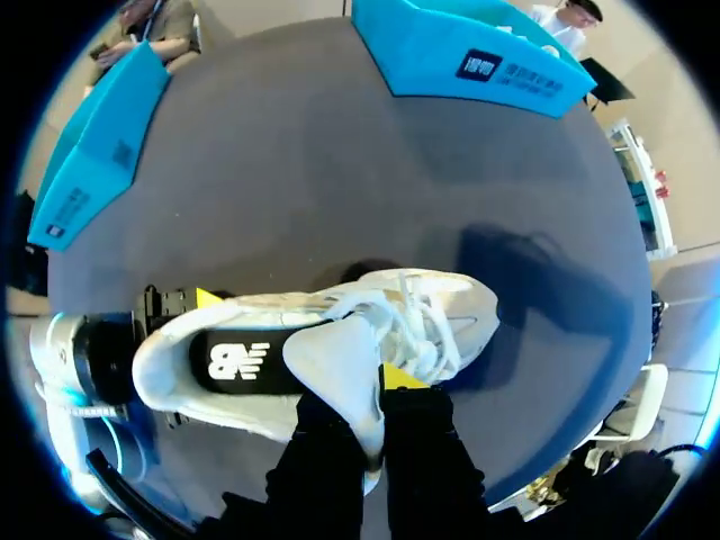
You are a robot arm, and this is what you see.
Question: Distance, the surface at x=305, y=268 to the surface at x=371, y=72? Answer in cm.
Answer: ~29.3cm

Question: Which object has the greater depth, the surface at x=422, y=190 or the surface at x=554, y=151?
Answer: The surface at x=554, y=151

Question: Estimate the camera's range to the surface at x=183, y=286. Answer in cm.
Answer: ~19.6cm

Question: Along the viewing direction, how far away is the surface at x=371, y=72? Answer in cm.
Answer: ~24.6cm

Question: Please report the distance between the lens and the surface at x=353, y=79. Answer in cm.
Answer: ~24.2cm

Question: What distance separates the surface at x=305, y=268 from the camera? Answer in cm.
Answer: ~21.5cm

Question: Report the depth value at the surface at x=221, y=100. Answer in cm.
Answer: ~21.6cm

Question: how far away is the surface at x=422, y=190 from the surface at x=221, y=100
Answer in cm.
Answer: ~32.2cm

